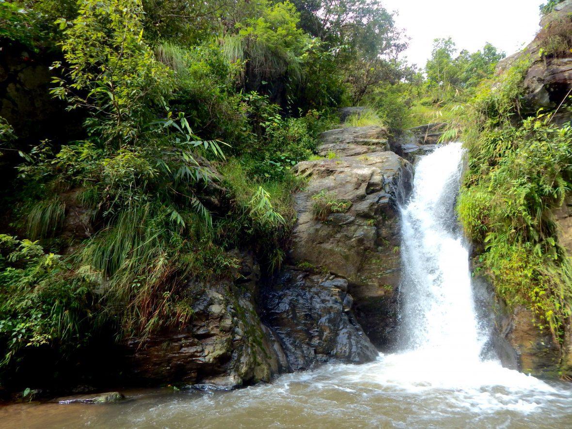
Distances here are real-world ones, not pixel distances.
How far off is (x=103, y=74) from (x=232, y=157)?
2880 mm

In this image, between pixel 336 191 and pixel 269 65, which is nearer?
pixel 336 191

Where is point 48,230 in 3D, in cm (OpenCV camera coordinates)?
(-342, 23, 478)

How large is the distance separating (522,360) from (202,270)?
5230mm

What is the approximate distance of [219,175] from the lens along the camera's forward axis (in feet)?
20.7

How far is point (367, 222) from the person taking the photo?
6.74 meters

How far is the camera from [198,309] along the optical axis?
183 inches

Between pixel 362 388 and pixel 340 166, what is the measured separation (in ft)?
16.4

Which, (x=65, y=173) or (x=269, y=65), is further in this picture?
(x=269, y=65)

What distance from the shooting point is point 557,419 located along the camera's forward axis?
3709 millimetres

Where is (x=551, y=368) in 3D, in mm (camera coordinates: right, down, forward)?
(4102, 2371, 5121)

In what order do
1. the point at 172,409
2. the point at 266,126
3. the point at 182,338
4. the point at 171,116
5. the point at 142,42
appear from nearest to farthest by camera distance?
the point at 172,409, the point at 182,338, the point at 142,42, the point at 171,116, the point at 266,126

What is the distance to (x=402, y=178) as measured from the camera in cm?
813

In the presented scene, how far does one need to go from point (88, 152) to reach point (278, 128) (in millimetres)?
5223

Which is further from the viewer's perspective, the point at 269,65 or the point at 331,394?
the point at 269,65

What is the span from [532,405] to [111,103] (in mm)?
7057

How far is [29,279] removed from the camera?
3.91 meters

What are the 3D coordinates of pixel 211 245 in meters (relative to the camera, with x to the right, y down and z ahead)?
(-1.18, 0.49, 5.28)

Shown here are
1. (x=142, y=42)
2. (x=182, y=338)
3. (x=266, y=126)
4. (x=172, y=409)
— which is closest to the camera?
(x=172, y=409)

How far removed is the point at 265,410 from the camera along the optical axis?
3734 millimetres

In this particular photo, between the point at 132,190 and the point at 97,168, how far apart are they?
1.87 feet

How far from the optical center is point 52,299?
3.93 m

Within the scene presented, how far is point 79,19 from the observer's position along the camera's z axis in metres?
4.56
